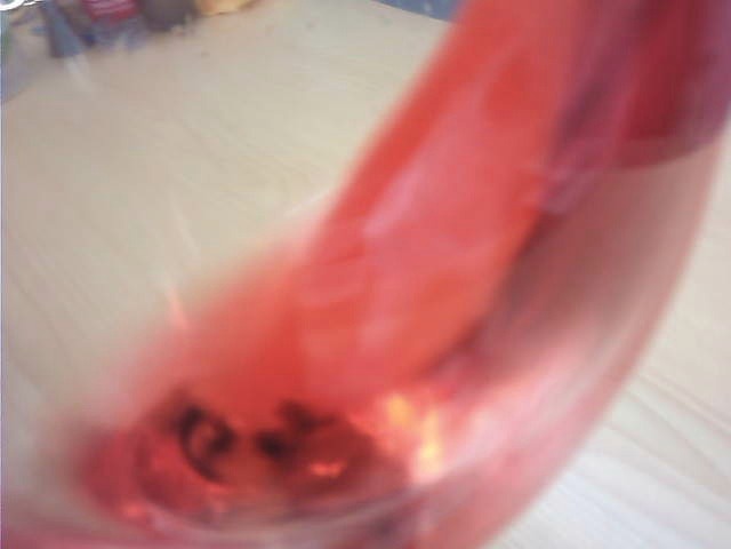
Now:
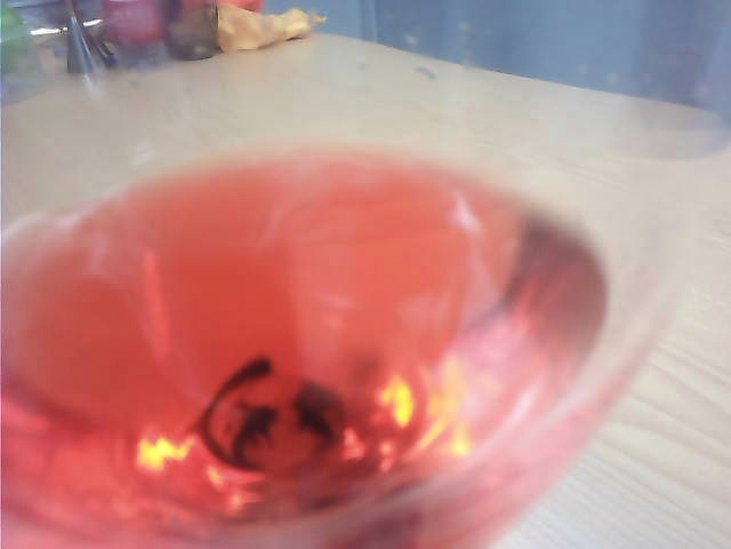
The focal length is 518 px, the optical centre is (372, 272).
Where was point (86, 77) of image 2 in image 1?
[71, 62]
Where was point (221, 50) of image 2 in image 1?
[200, 14]
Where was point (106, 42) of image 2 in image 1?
[86, 20]
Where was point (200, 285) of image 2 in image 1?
[219, 321]
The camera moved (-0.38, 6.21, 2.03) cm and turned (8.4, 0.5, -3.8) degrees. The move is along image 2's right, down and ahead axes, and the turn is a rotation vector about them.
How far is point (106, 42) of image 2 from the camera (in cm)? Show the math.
Match in image 1: (86, 20)
Lens distortion: small
Without the rotation = (86, 20) rotated by (-8.4, -0.5, 3.8) degrees = (111, 90)
Shift in y = 90 - 42 = 48 px
Pixels from centre = 90 - 272 = -182 px
Depth = (focal length × move down - pixels from centre × move ahead) / shift = (518 × 6.21 - (-182) × 2.03) / 48 = (3216.78 - (-369.46)) / 48 = 3586.24 / 48 = 74.7 cm
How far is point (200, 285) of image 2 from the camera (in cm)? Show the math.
Match in image 1: (219, 321)
Lens distortion: small
Without the rotation = (219, 321) rotated by (-8.4, -0.5, 3.8) degrees = (205, 389)
Shift in y = 389 - 285 = 104 px
Pixels from centre = 389 - 272 = 117 px
Depth = (focal length × move down - pixels from centre × move ahead) / shift = (518 × 6.21 - 117 × 2.03) / 104 = (3216.78 - 237.51) / 104 = 2979.27 / 104 = 28.6 cm
